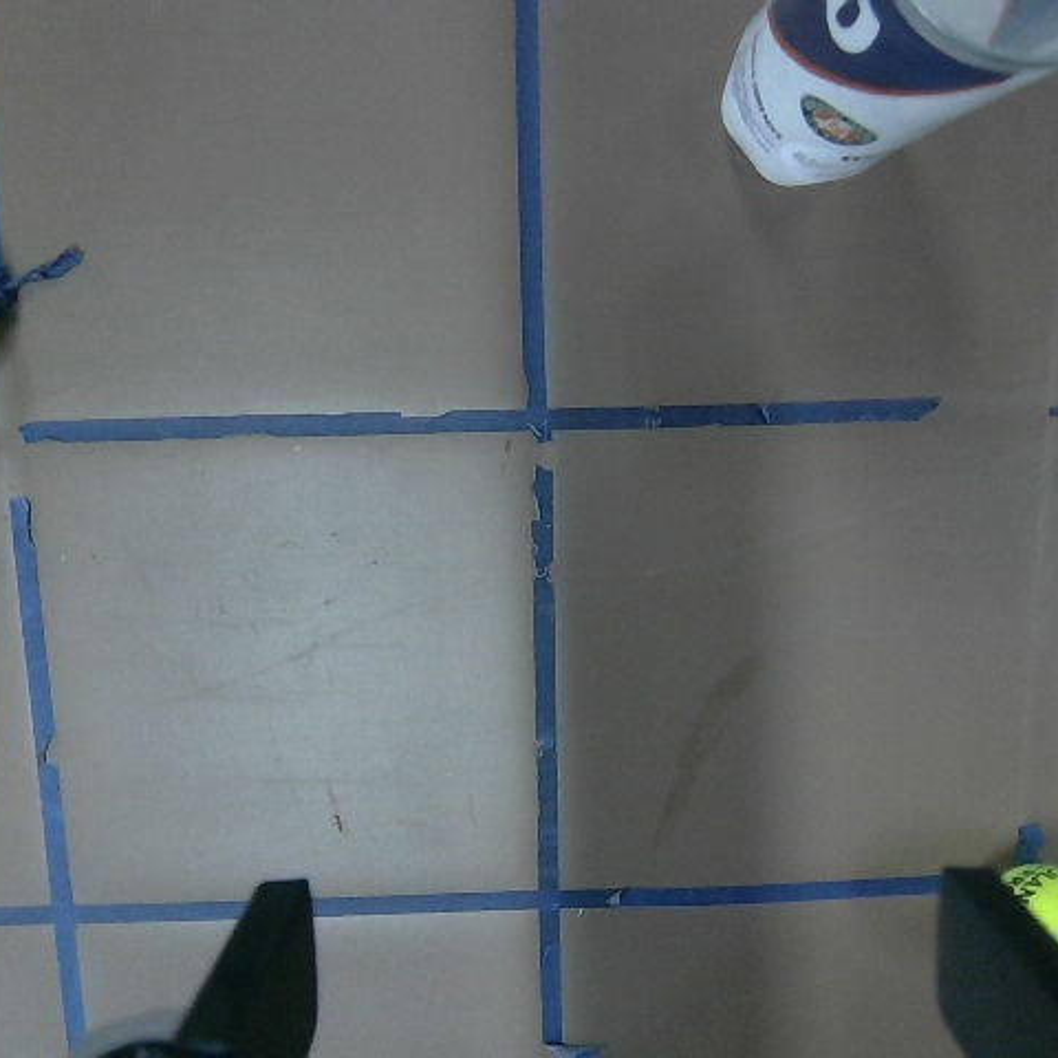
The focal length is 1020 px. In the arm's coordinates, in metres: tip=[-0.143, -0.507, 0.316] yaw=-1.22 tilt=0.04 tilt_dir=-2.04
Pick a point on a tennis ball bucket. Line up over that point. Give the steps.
Tennis ball bucket: pixel (832, 98)
Going straight down, the gripper lands at: (551, 558)
Gap right in the picture: about 0.089 m
Gap up in the picture: about 0.170 m
Picture right, in the arm's axes = (cos(yaw), sin(yaw)) = (cos(-1.22), sin(-1.22)) = (0.344, -0.939)
Picture up, in the arm's axes = (-sin(yaw), cos(yaw)) = (0.939, 0.344)
Move = gap right * picture right + gap up * picture up = 0.089 * (0.344, -0.939) + 0.170 * (0.939, 0.344) = (0.190, -0.025) m
Target = tip + move = (-0.143, -0.507) + (0.190, -0.025) = (0.047, -0.532) m
Length of the move = sqrt(0.190^2 + (-0.025)^2) = 0.192 m
Lined up to begin with (within 0.02 m)? 0.192 >= 0.02, so no
